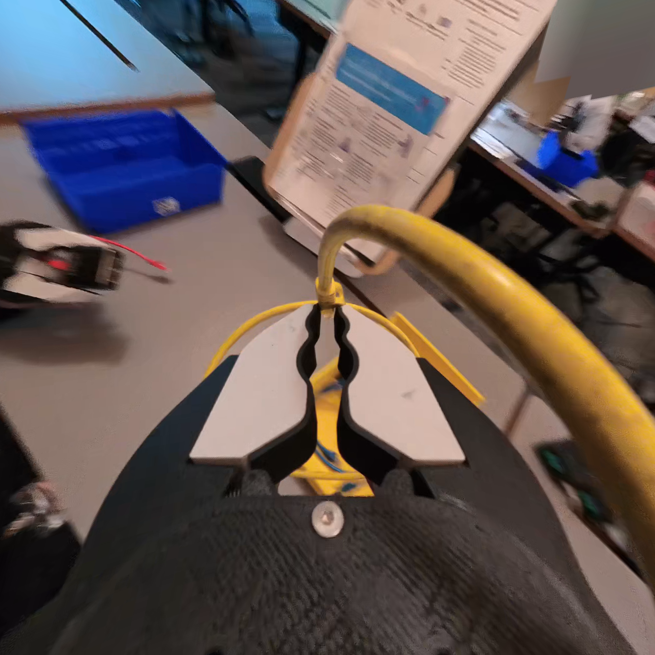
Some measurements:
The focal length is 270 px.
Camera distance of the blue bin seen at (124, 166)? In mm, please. 640
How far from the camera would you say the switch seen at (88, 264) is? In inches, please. 14
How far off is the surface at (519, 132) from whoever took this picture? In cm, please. 156
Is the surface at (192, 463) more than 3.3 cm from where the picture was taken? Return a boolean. true
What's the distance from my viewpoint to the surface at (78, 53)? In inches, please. 31
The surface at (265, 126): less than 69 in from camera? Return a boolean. false
